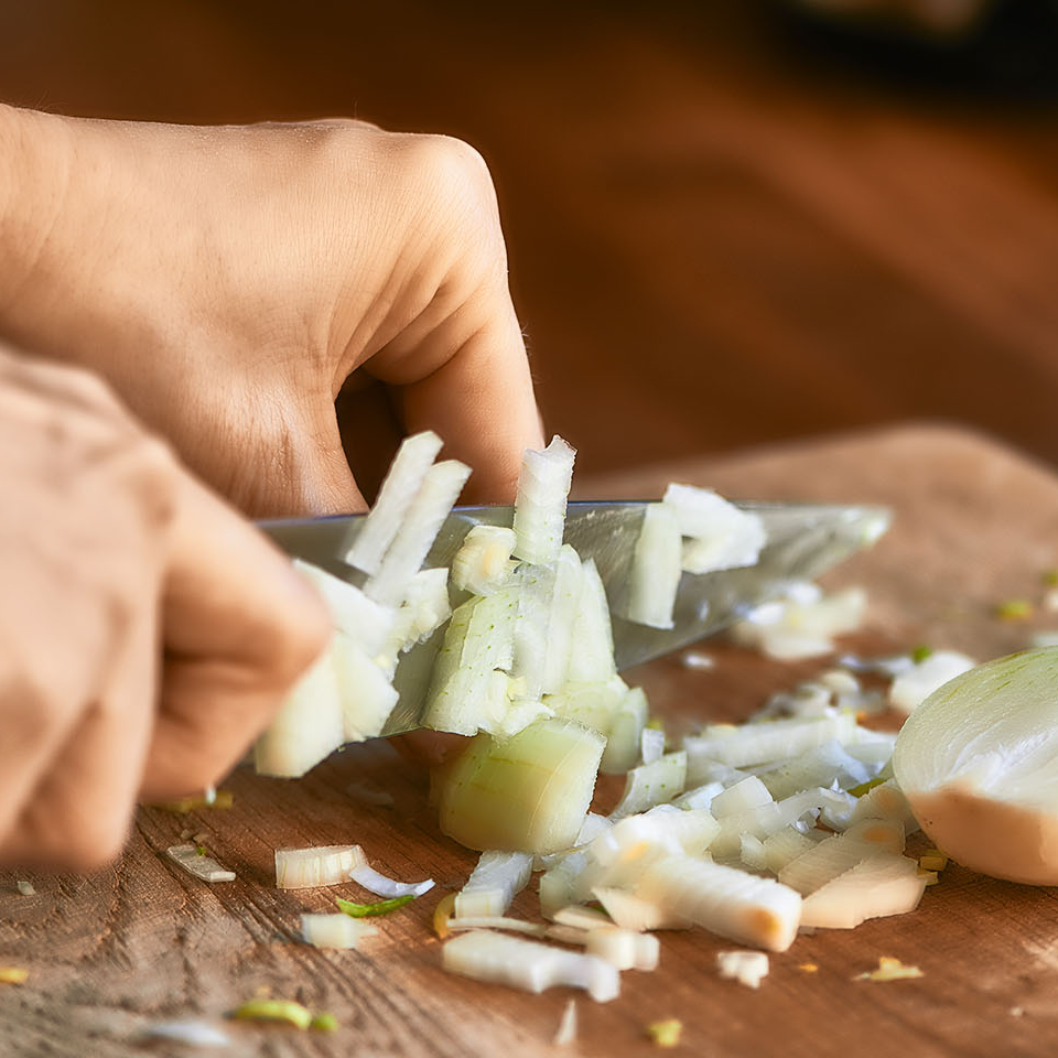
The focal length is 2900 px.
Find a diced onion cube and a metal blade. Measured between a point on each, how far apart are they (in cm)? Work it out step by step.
Diced onion cube: pixel (529, 965), depth ≈ 55.3 cm
Metal blade: pixel (613, 556), depth ≈ 63.9 cm
Difference across the image ≈ 8.1 cm
Depth difference = 63.9 − 55.3 = 8.6 cm
Straight-line distance = √(difference across the image² + depth difference²) = √(8.1² + 8.6²) = 11.8 cm
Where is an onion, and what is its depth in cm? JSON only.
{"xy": [1040, 772], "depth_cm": 57.7}
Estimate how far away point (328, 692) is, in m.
0.56
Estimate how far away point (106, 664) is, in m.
0.48
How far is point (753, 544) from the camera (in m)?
0.67
